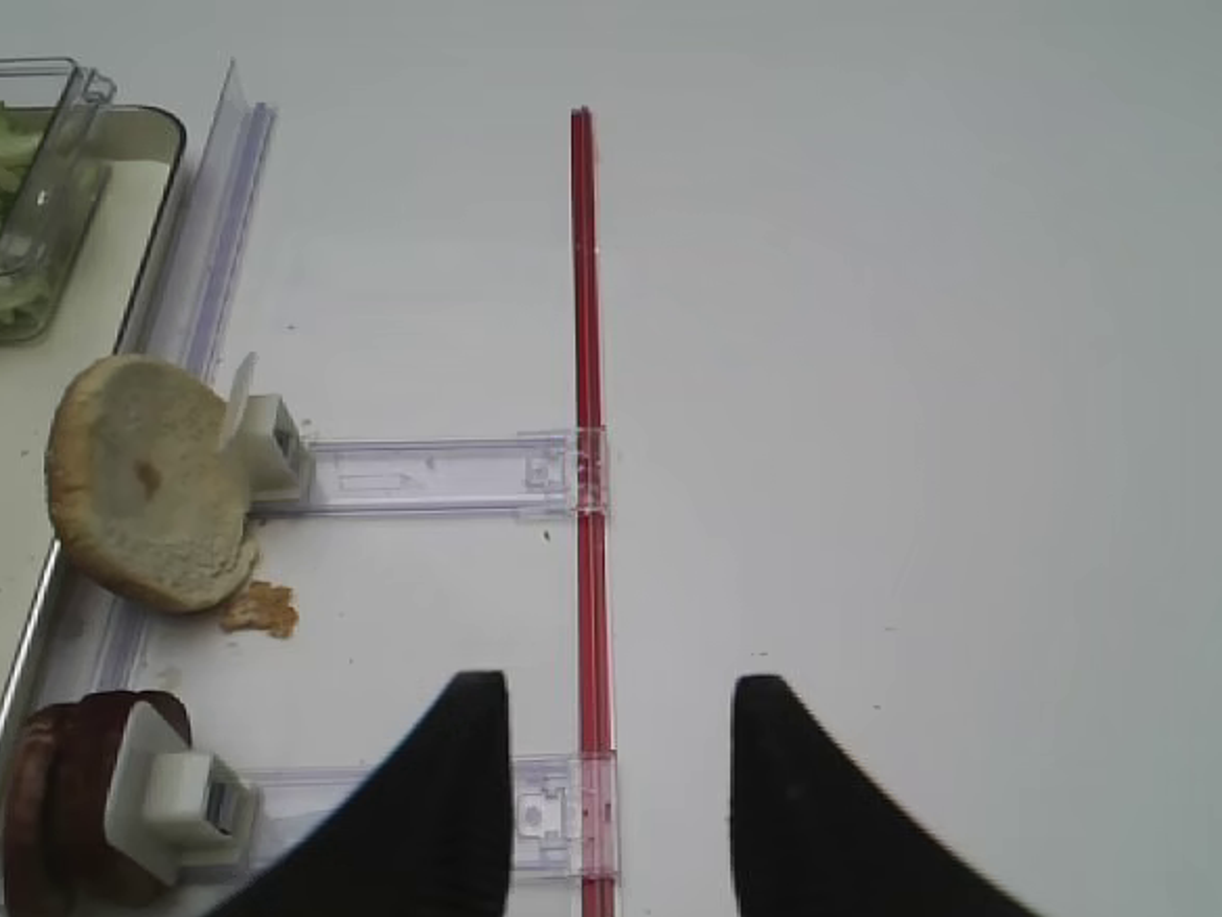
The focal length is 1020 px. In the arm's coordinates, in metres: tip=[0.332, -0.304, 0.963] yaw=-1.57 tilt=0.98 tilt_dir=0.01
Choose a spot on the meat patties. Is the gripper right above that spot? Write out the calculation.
Meat patties: at (76, 807)
Going straight down, the gripper lands: below the image
Offset right in the image ≈ -0.148 m
Offset up in the image ≈ 0.041 m
Image right, in the arm's axes = (cos(yaw), sin(yaw)) = (cos(-1.57), sin(-1.57)) = (0.001, -1.000)
Image up, in the arm's axes = (-sin(yaw), cos(yaw)) = (1.000, 0.001)
Move = offset right × image right + offset up × image up = -0.148 × (0.001, -1.000) + 0.041 × (1.000, 0.001) = (0.041, 0.148) m
New position = tip + move = (0.332, -0.304) + (0.041, 0.148) = (0.373, -0.156) m
Distance to move = √(0.041² + 0.148²) = 0.154 m
Lined up (within 0.02 m)? 0.154 ≥ 0.02, so no
